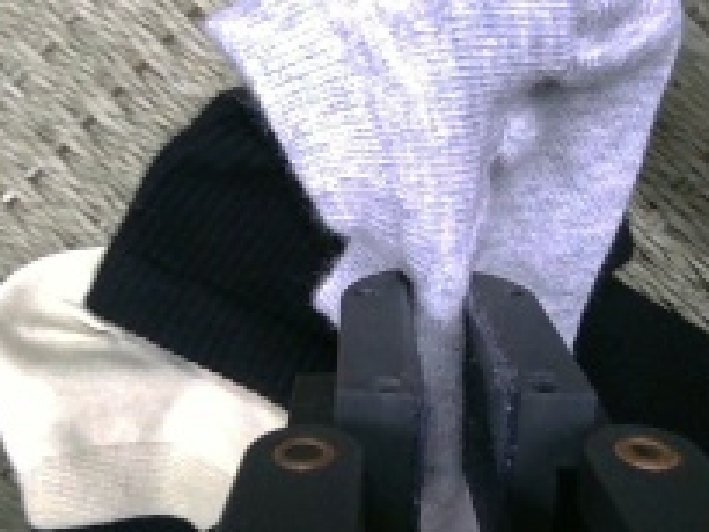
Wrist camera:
Q1. Order the spot at (568, 22) and the spot at (592, 325) by distance to the camera: which is closest?
A1. the spot at (568, 22)

Q2. Order the spot at (411, 151) and the spot at (637, 266) by distance to the camera: which is closest?
A2. the spot at (411, 151)

Q3. What depth would a depth sensor at the camera report for the spot at (147, 133)? Measure in cm.
A3. 20.3 centimetres

